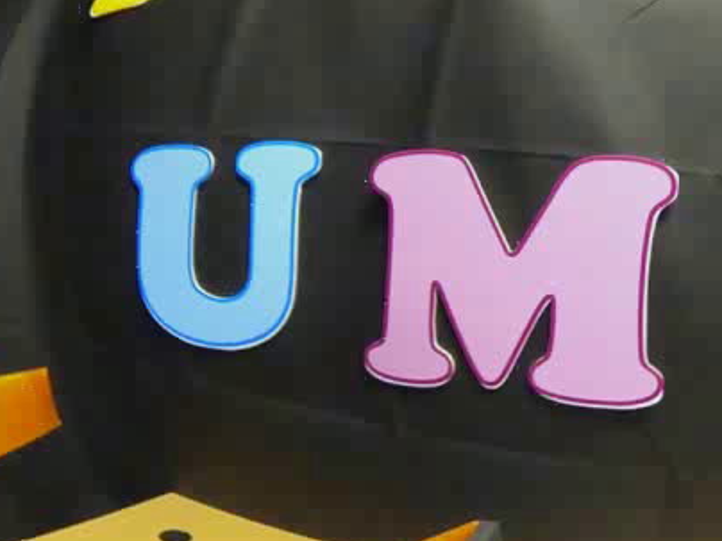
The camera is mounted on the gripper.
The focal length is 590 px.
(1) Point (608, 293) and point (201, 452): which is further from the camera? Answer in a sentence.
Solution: I'd go with point (201, 452).
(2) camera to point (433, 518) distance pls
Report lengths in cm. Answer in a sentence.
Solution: Its depth is about 70.1 centimetres.
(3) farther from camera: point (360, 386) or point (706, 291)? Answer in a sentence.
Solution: Point (360, 386) is deeper.
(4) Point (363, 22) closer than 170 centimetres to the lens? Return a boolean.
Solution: True
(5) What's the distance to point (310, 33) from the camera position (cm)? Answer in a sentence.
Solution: It's roughly 74.5 centimetres from the lens.
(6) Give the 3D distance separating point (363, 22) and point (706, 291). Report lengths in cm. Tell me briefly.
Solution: ~57.9 centimetres
